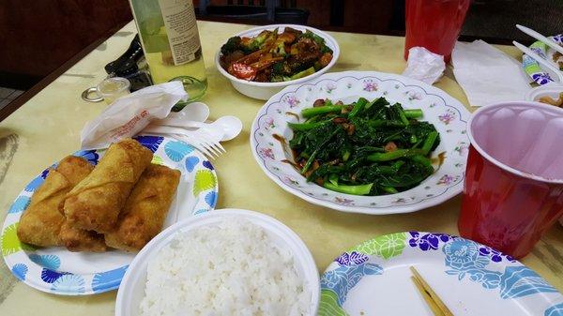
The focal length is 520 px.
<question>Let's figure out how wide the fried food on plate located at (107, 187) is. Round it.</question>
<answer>Around 4 cm across.</answer>
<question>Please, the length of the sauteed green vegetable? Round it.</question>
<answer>close to 17 cm</answer>
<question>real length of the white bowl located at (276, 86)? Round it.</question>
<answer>It measures roughly 15 cm.</answer>
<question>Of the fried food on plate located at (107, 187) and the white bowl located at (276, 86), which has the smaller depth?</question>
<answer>The fried food on plate is the nearer one.</answer>
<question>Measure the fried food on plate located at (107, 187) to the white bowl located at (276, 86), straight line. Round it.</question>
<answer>Around 27 cm.</answer>
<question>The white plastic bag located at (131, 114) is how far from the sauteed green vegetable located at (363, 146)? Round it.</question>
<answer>Straight line: 29 cm.</answer>
